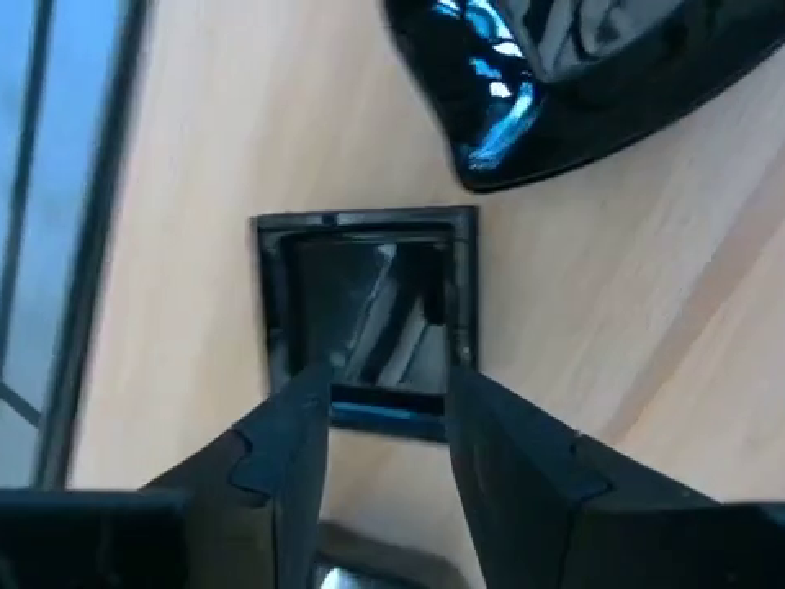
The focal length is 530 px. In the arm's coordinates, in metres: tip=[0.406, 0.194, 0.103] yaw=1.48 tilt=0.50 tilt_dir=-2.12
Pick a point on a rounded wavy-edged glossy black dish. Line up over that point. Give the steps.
Rounded wavy-edged glossy black dish: pixel (594, 74)
Going straight down, the gripper lands at: (454, 339)
Gap right in the image ≈ 0.035 m
Gap up in the image ≈ 0.067 m
Image right, in the arm's axes = (cos(yaw), sin(yaw)) = (cos(1.48), sin(1.48)) = (0.091, 0.996)
Image up, in the arm's axes = (-sin(yaw), cos(yaw)) = (-0.996, 0.091)
Move = gap right × image right + gap up × image up = 0.035 × (0.091, 0.996) + 0.067 × (-0.996, 0.091) = (-0.064, 0.041) m
Goal = tip + move = (0.406, 0.194) + (-0.064, 0.041) = (0.342, 0.235) m
Length of the move = √((-0.064)² + 0.041²) = 0.076 m
Lined up before moving (within 0.02 m)? 0.076 ≥ 0.02, so no
